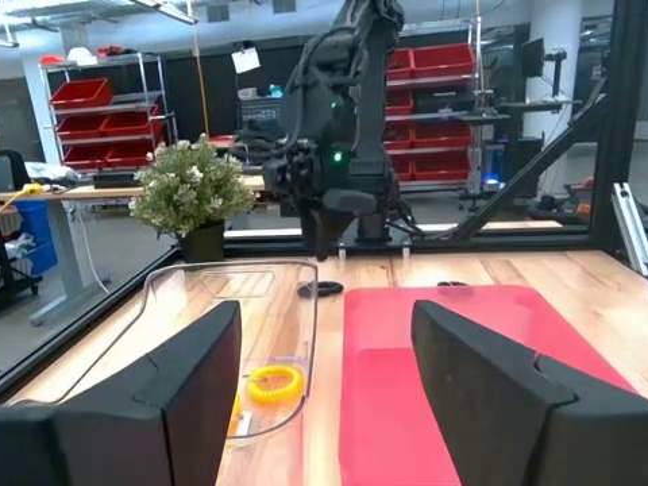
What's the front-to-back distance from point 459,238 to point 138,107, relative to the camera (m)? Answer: Depth difference is 3.65 m.
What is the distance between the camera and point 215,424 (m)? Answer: 0.08 m or so.
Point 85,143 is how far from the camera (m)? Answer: 4.47 m.
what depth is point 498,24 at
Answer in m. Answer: Depth: 4.11 m.
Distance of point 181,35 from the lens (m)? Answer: 4.61 m from the camera.
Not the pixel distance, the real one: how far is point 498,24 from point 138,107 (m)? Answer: That's roughly 3.59 m.
